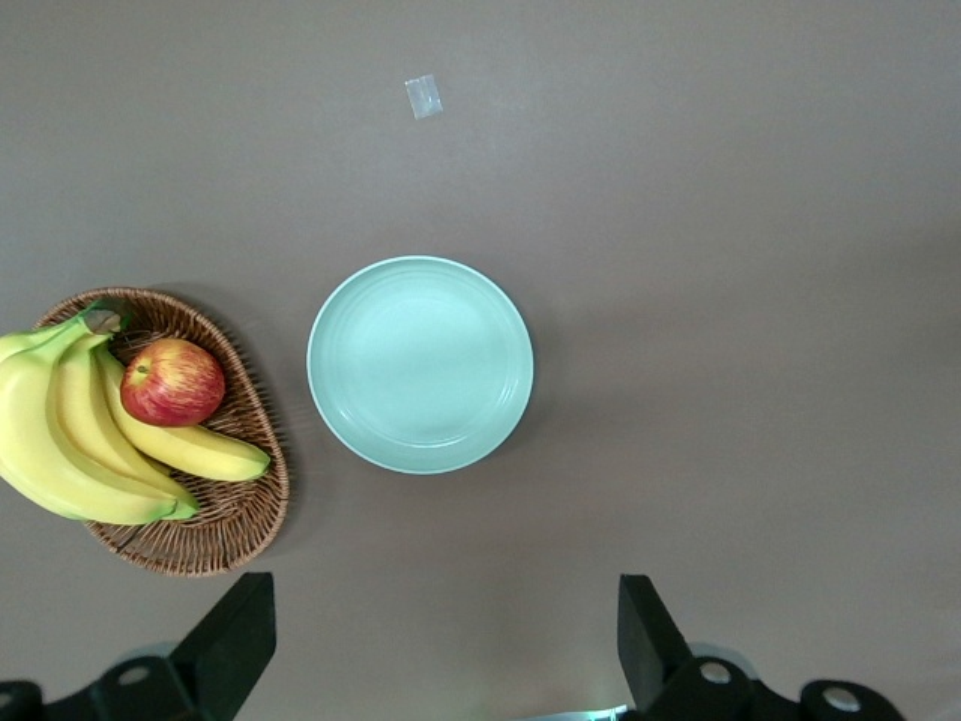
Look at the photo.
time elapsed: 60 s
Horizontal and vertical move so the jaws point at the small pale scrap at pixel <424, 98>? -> left by 4.0 centimeters / up by 25.3 centimeters
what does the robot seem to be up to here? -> it looks like it's getting ready to move items between the basket and the plate.
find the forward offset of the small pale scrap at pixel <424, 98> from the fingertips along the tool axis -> 33.2 centimeters
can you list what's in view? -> bananas, an apple, a wicker basket, a plate, a clear scrap, gripper fingers
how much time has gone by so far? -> 60 seconds
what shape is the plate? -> round
